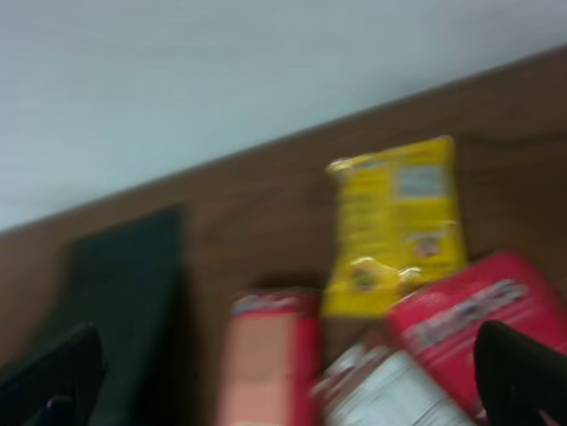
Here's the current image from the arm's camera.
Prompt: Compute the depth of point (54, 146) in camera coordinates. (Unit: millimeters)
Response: I'd estimate 508 mm.

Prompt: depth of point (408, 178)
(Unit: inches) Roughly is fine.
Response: Around 15 in.

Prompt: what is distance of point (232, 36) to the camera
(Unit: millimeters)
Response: Estimated at 395 mm.

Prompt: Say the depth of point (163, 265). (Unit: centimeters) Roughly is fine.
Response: 47 cm or so.

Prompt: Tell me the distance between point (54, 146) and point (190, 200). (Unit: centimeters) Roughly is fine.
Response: approx 20 cm

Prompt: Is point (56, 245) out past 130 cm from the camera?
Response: no

